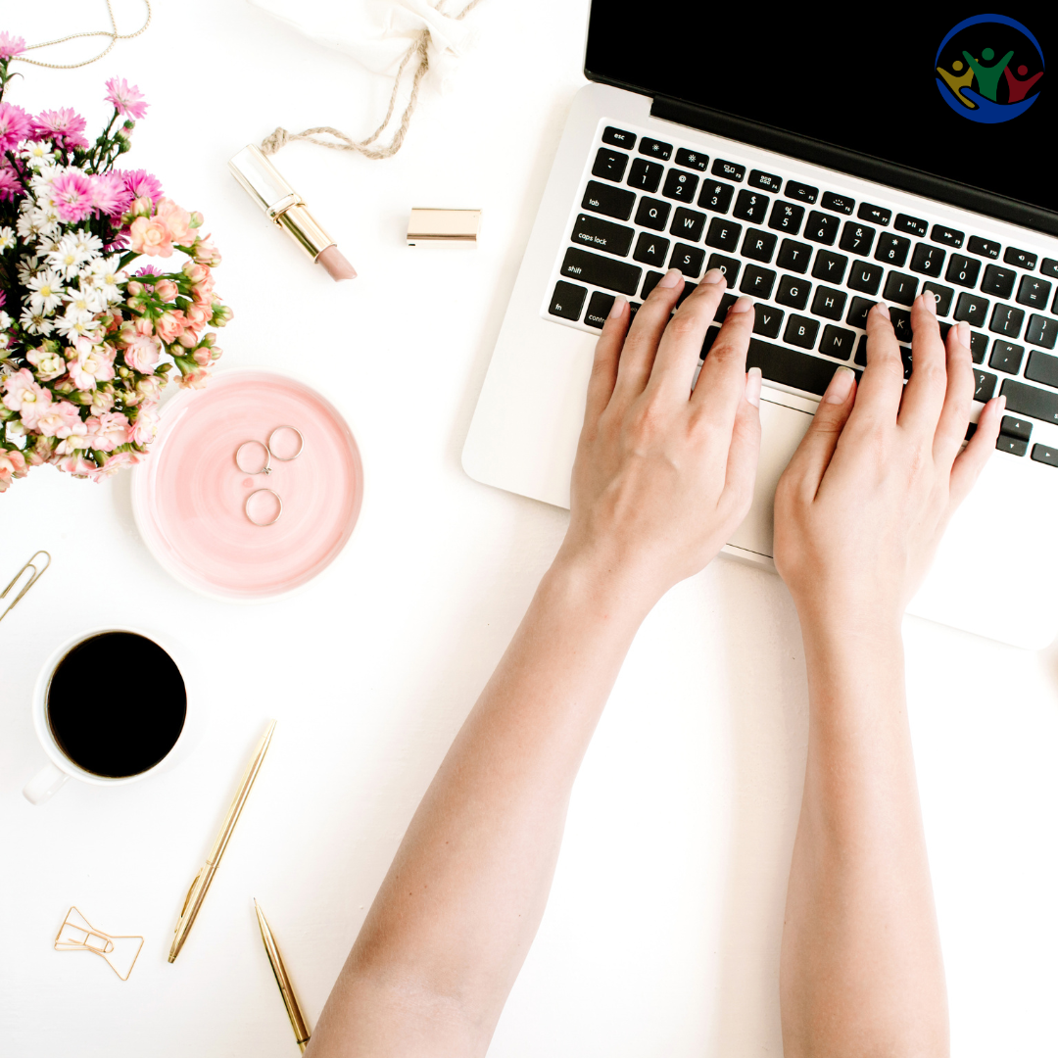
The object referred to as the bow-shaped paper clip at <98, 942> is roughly 4.2 cm long.
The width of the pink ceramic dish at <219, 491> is 12.2 cm.
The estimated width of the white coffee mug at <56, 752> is 7.1 cm.
